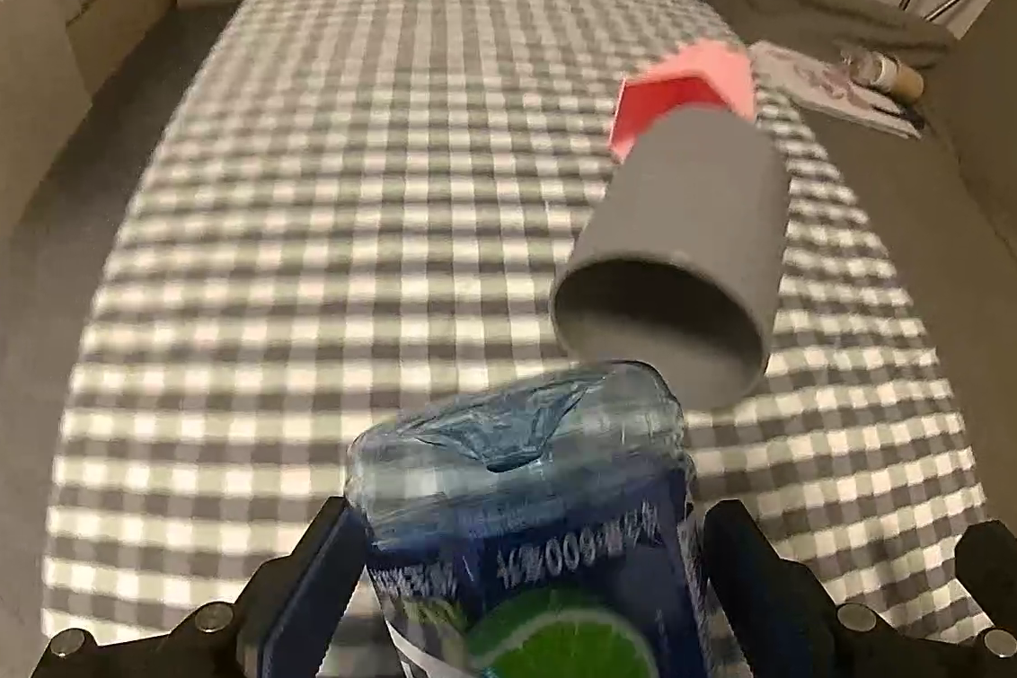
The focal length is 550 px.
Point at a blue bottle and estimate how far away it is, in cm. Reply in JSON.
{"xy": [532, 511], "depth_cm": 8.2}
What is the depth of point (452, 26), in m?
0.32
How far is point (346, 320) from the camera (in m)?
0.19
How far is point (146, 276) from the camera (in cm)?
18.9
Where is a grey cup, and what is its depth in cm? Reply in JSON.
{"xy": [626, 280], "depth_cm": 20.5}
